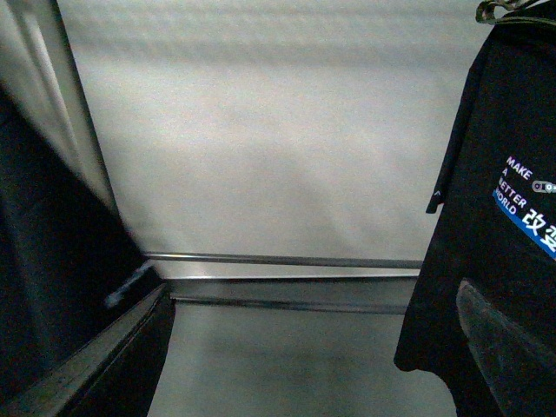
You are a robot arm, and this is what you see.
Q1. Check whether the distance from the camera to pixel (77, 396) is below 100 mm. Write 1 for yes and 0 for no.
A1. 1

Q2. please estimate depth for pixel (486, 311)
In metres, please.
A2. About 0.085 m from the camera.

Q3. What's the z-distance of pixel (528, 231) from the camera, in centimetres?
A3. I'd say 49.8 cm.

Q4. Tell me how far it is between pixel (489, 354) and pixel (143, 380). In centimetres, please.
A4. Straight line: 8.5 cm.

